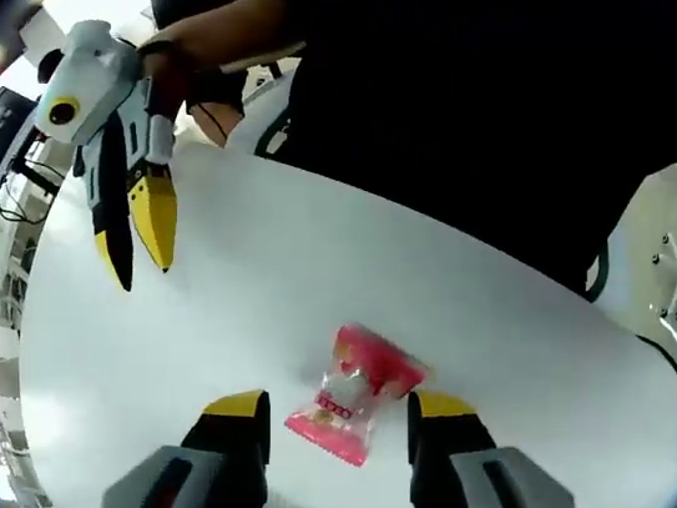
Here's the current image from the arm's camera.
**What depth would a depth sensor at the camera report for the point at (x=414, y=357) (m)? Leave out the unit.**
0.14

**Can you tell if the point at (x=217, y=371) is closer to the camera than the point at (x=403, y=368)? Reply YES or NO.**
NO

**How far does the camera sit from the point at (x=272, y=385) (m)? Leave out the unit.**
0.15

**What's the depth of the point at (x=296, y=372) in this frame (m)? Leave out the unit.**
0.15

**I'm wondering how far the point at (x=369, y=241) is from the point at (x=403, y=368). Report lengths in m. Leave out the unit.**
0.08

**Estimate how far from the lens the point at (x=352, y=234) is. Report lengths in m. Leave out the unit.**
0.17

**Let me know the depth of the point at (x=369, y=241). Report lengths in m. Leave out the unit.**
0.16

